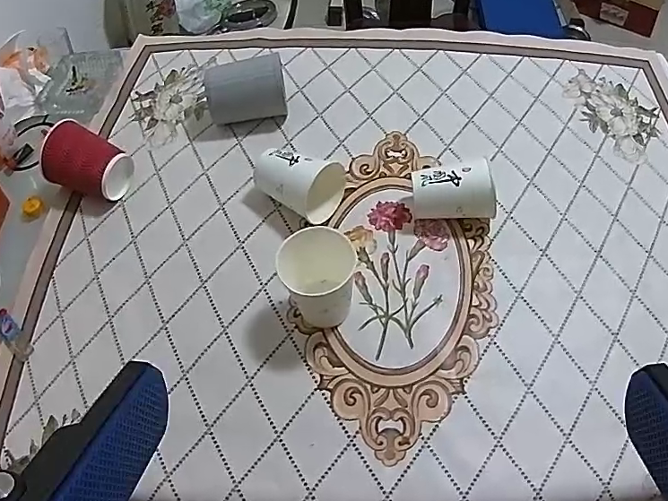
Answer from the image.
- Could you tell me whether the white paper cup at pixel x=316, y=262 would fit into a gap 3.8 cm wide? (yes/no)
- No
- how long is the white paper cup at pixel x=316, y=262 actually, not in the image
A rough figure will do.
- Roughly 10 cm
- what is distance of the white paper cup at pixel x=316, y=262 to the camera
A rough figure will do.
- Roughly 52 cm
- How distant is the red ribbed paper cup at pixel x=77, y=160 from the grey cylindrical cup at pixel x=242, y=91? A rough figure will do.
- Roughly 23 cm
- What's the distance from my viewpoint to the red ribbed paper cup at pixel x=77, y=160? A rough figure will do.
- Roughly 61 cm
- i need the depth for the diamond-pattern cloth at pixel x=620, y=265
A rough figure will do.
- Roughly 61 cm
